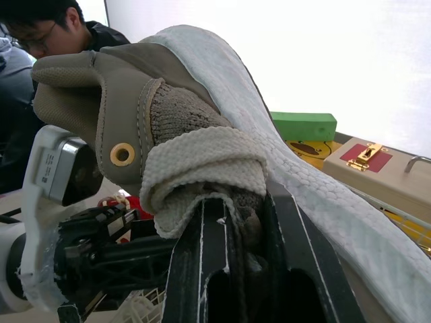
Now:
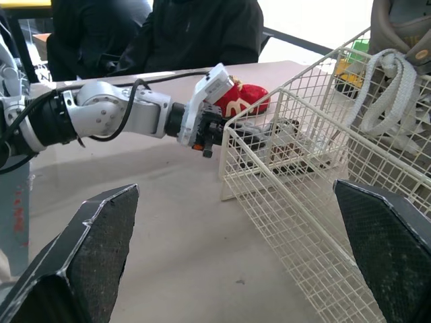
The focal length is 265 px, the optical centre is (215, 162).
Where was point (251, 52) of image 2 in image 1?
hidden
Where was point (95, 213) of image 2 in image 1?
on the gripper
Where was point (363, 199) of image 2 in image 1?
on the gripper
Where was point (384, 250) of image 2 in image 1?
on the gripper
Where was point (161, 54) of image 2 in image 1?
hidden
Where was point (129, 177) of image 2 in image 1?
out of view
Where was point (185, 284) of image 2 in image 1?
out of view
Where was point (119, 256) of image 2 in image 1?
on the gripper
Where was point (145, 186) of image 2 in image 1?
out of view
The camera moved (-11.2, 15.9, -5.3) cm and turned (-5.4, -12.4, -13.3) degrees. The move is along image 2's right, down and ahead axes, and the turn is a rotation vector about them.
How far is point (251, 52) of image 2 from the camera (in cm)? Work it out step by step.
In image 1: hidden, so can't triangulate
Depth ≈ 84.9 cm
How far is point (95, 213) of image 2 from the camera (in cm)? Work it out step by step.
In image 1: it moves with the camera, so can't triangulate
Depth ≈ 7.0 cm
